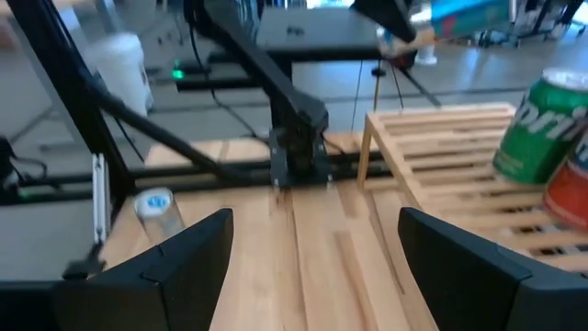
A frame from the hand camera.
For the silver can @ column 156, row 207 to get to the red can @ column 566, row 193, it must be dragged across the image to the right.
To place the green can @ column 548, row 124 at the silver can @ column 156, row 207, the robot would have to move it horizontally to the left in the image.
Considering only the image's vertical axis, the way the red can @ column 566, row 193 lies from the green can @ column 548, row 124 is down.
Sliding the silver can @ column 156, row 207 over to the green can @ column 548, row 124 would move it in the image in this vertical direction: up.
